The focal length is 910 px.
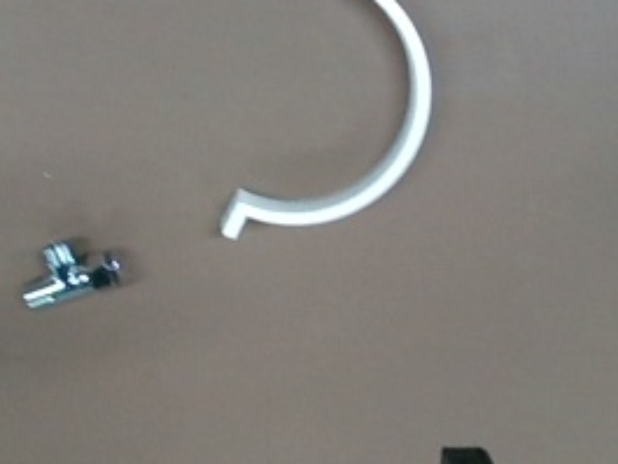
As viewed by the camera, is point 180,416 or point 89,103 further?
point 180,416

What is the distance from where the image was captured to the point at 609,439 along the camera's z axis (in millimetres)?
631

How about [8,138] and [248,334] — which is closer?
[8,138]

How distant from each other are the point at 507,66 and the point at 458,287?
0.144 m

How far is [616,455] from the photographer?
0.635 m

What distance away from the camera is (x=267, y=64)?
54.6 centimetres

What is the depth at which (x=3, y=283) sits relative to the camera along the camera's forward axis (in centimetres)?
57.0

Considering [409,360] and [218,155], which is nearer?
[218,155]

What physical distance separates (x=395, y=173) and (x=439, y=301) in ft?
0.312

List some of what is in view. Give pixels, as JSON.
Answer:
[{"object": "white half ring", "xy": [420, 99]}]

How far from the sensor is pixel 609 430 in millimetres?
629

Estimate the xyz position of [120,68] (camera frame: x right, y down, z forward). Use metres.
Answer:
(-0.116, -0.100, 0.540)

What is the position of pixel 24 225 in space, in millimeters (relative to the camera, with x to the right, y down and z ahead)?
(-180, -5, 561)

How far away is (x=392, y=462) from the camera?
2.048 ft

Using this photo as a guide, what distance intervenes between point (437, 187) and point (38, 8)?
0.887ft

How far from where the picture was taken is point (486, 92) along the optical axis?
562 mm

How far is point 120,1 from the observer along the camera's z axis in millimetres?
529

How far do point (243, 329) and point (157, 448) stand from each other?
100mm
